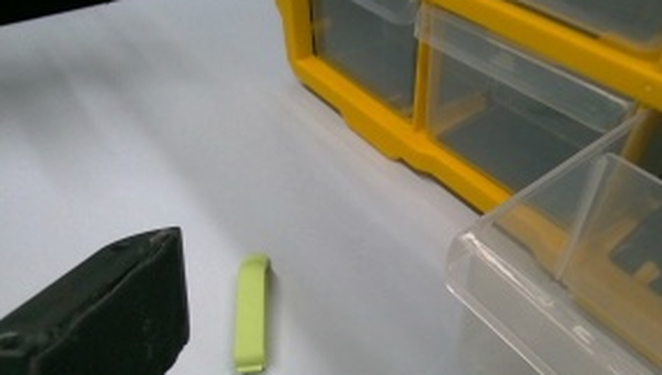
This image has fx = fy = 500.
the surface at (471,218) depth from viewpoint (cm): 28.4
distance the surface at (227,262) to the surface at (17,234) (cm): 12.5
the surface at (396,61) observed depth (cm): 30.0
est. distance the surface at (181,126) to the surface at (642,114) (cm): 29.3
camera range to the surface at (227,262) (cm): 27.3
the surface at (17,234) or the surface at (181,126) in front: surface at (17,234)
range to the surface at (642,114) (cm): 17.6
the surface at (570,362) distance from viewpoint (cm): 11.6
